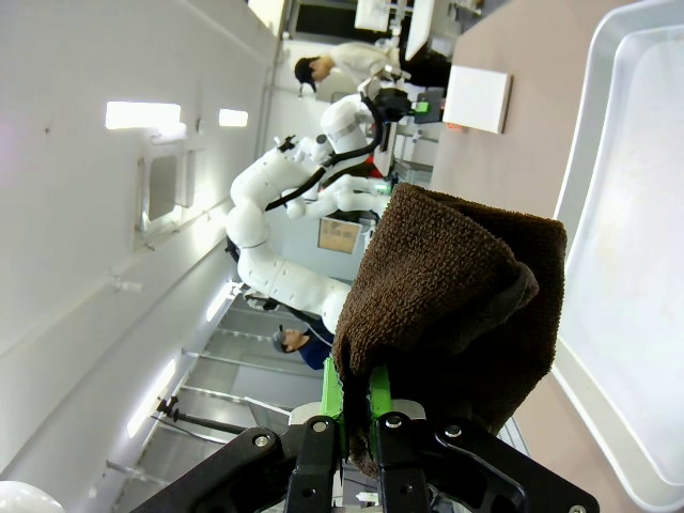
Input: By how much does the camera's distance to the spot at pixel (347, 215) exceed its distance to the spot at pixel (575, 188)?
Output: About 302 cm.
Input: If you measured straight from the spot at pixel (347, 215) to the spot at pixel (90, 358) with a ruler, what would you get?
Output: About 234 cm.
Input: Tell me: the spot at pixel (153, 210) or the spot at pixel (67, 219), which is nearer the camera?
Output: The spot at pixel (67, 219).
